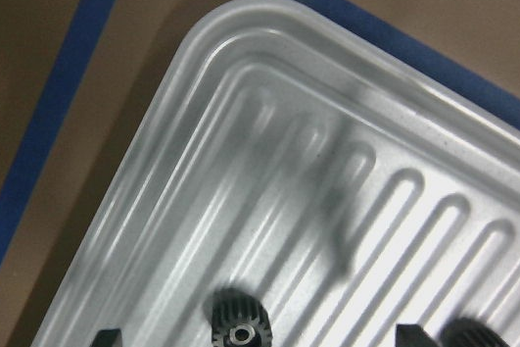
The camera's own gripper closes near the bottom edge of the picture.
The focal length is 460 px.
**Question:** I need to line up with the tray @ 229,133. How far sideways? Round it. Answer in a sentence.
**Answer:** The lateral offset of the tray @ 229,133 from the gripper fingertips is 1 centimeter left.

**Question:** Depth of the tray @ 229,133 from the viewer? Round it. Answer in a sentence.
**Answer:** The distance from the camera to the tray @ 229,133 is 15 centimeters.

